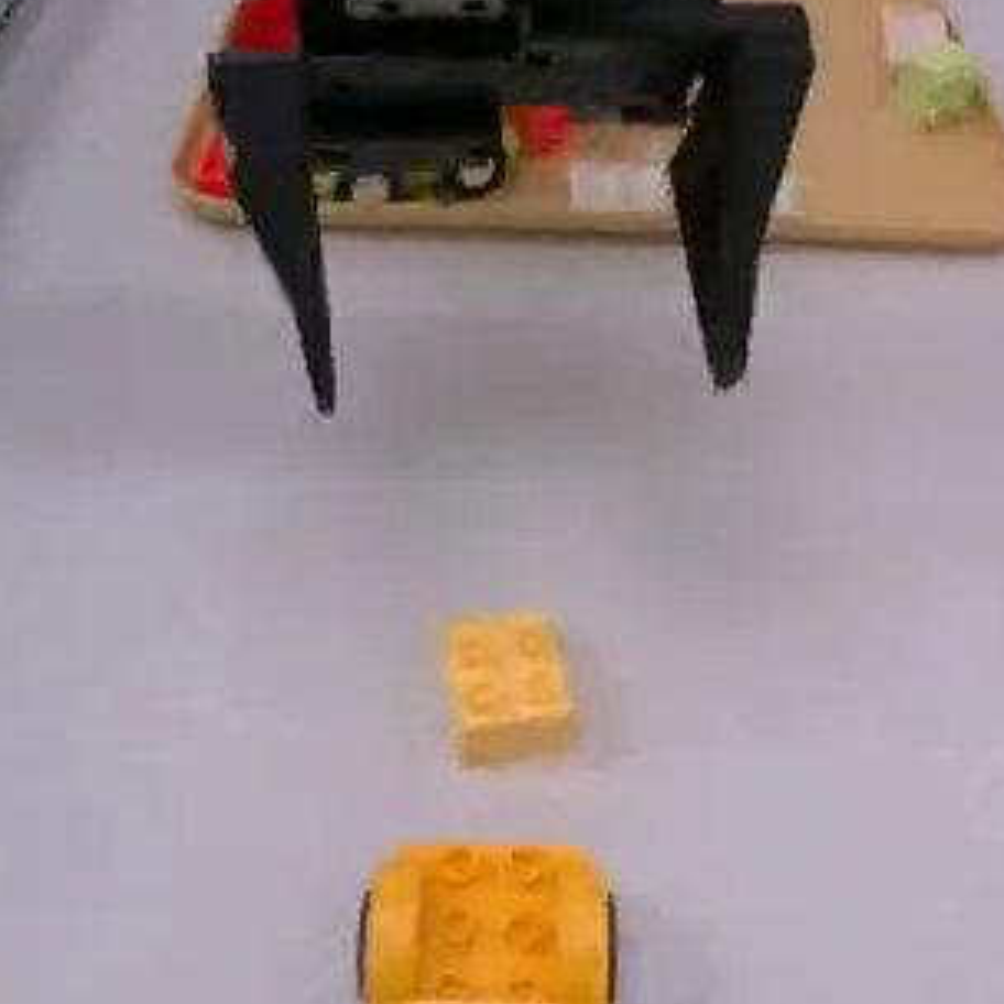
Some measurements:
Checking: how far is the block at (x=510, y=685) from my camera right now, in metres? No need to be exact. Roughly 0.36 m.
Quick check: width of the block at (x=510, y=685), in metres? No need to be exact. About 0.03 m across.
